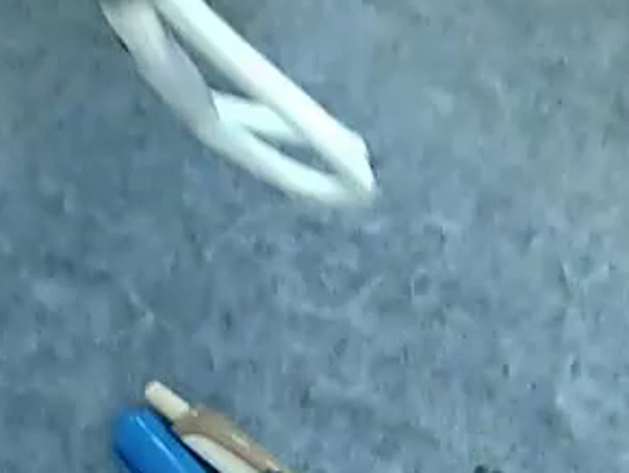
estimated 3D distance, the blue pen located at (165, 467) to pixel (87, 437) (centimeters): 2.6
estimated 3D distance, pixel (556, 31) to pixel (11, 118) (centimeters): 15.6
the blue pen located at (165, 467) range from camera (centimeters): 23.2
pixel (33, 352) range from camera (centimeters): 25.4
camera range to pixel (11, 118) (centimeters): 28.1
